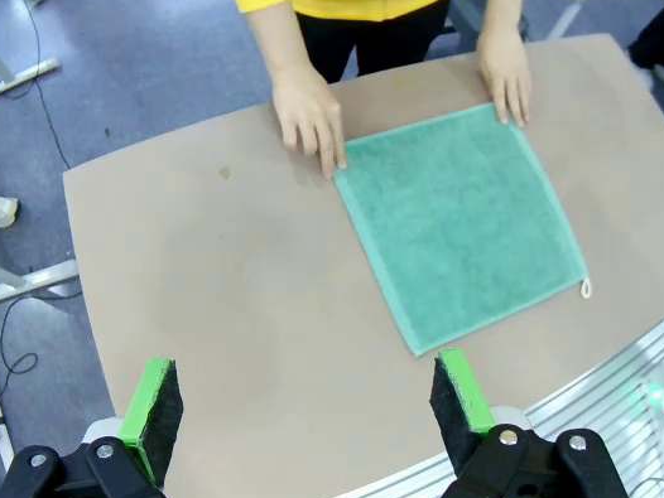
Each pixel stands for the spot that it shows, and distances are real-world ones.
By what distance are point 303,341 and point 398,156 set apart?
321 mm

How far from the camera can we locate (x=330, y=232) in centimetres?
66.4

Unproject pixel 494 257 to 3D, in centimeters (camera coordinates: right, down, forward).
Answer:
(25.0, 1.4, 67.7)

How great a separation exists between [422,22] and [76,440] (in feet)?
5.256

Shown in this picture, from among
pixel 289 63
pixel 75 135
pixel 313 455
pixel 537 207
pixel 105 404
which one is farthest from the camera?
pixel 75 135

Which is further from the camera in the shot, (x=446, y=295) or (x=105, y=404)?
(x=105, y=404)

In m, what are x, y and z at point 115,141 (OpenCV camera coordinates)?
(-0.847, -0.421, 1.625)

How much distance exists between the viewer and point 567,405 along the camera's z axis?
2.498 feet

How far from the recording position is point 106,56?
1.740m

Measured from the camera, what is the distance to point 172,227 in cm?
64.4

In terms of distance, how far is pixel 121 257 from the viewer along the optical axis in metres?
0.624

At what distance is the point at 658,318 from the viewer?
0.677 metres

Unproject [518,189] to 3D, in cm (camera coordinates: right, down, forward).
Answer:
(31.0, -9.7, 71.6)

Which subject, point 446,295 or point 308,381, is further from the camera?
point 446,295

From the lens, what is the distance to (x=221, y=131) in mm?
696

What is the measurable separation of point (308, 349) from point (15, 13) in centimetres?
246.2

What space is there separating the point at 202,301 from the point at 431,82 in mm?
532

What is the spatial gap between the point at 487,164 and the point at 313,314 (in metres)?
0.378

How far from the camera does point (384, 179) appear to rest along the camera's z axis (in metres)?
0.696

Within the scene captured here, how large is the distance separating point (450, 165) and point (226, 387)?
18.86 inches

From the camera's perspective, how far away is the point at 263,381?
0.596 m

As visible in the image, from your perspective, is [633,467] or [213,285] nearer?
[213,285]

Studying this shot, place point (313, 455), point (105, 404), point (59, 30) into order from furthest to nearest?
point (59, 30), point (105, 404), point (313, 455)
